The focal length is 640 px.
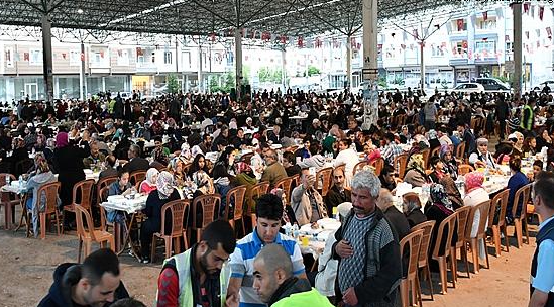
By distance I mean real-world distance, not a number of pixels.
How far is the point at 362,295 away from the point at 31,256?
19.6 ft

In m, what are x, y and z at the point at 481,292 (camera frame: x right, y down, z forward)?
(2.08, 1.41, 6.53)

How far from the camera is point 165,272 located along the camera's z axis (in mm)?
3006

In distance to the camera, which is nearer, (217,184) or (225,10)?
(217,184)

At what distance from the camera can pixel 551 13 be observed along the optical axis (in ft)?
152

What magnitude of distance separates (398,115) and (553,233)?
1852cm

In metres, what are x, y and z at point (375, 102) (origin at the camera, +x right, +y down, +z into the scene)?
(2.66, -1.37, 17.38)

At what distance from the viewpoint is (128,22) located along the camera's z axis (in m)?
38.6

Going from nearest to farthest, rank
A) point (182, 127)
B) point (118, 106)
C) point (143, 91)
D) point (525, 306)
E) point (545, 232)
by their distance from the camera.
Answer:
point (545, 232), point (525, 306), point (182, 127), point (118, 106), point (143, 91)

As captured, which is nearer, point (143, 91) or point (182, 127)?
point (182, 127)

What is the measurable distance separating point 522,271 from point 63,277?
575 cm

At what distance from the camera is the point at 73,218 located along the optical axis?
974 cm

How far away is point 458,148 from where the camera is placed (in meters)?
12.7

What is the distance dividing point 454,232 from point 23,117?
19.8 m

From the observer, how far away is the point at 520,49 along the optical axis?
2567 centimetres

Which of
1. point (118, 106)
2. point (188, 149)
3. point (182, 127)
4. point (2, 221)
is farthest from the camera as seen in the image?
point (118, 106)

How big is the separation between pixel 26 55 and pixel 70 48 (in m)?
4.00

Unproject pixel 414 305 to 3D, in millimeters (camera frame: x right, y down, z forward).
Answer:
(1307, 1447, 6126)

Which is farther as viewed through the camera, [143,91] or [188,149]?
[143,91]

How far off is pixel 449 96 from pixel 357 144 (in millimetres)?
17343

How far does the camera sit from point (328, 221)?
22.0 ft

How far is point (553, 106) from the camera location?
20.8 m

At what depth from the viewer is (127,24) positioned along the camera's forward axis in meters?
38.8
